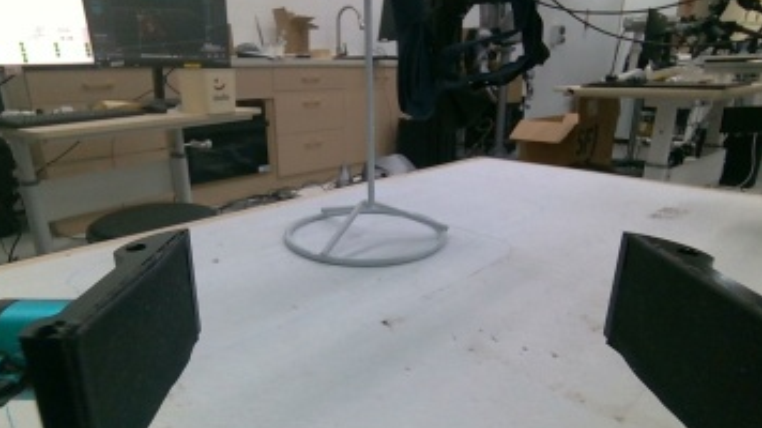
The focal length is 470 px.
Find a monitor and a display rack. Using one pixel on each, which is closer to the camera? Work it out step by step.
Monitor: pixel (157, 24), depth ≈ 175.0 cm
Display rack: pixel (422, 245), depth ≈ 37.9 cm
Comparison: 37.9 < 175.0
Answer: display rack
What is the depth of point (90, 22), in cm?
156.3
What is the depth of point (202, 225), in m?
0.43
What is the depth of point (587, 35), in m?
3.80
